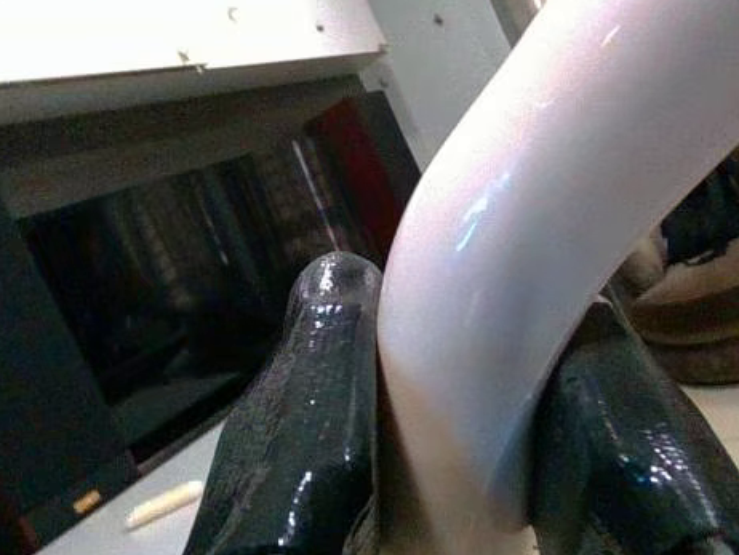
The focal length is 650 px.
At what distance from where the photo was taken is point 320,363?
0.07 metres

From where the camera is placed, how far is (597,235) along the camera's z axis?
6.4 cm

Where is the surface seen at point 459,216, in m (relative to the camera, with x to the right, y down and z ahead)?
(0.009, -0.006, 0.067)

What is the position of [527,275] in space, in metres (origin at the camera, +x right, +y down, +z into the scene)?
(0.016, 0.000, 0.064)

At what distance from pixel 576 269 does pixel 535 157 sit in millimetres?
12

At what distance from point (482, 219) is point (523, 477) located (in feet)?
0.09

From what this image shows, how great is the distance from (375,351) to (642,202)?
3.3cm

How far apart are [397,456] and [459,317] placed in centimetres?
1.9

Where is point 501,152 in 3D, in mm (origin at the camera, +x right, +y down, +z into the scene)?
(13, -13, 64)

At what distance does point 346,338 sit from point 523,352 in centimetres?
1.9

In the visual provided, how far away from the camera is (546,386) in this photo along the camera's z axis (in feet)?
0.22

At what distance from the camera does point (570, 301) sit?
0.07m

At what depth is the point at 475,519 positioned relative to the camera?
0.07 meters

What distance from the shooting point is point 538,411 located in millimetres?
68

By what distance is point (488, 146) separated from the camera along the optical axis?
0.216ft

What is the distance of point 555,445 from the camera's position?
6.5cm

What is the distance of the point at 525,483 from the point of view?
0.07 meters
